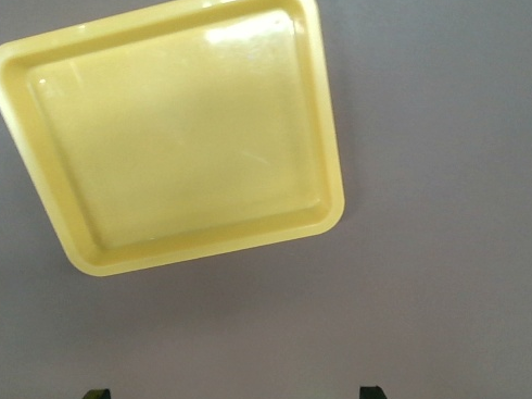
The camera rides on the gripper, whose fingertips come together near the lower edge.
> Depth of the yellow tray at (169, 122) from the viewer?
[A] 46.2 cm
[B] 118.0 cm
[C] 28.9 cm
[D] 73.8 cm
A
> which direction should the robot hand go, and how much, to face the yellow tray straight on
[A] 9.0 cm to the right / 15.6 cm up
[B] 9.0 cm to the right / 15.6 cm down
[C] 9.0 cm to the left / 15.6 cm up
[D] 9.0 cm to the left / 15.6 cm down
C
